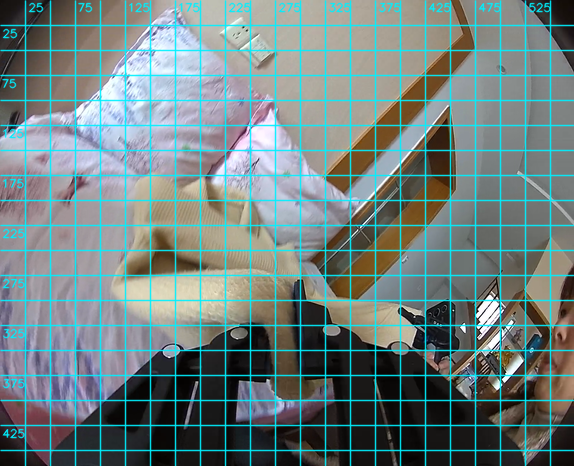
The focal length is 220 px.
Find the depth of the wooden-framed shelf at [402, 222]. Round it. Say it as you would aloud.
One hundred eighty-seven centimetres
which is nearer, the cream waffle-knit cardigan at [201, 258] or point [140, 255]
Point [140, 255]
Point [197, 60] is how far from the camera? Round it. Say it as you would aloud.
Thirty-nine centimetres
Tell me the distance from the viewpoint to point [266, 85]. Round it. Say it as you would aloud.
Fifty-eight centimetres
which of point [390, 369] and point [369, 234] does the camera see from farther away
Point [369, 234]
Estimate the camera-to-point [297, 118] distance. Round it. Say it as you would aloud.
Sixty-nine centimetres
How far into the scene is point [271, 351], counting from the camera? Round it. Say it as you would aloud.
Eight centimetres
